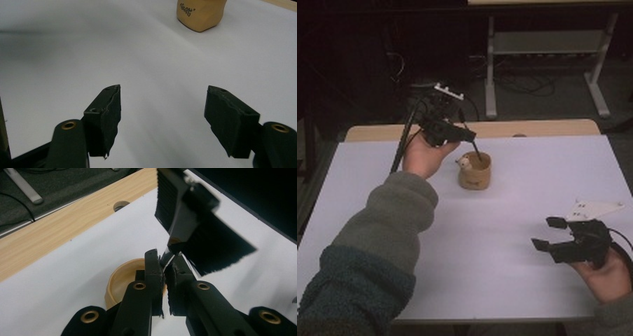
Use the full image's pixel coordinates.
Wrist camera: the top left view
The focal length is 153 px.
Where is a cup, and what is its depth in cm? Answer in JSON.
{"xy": [200, 12], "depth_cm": 24.4}
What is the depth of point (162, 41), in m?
0.264
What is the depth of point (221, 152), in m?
0.154
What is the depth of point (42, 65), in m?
0.247
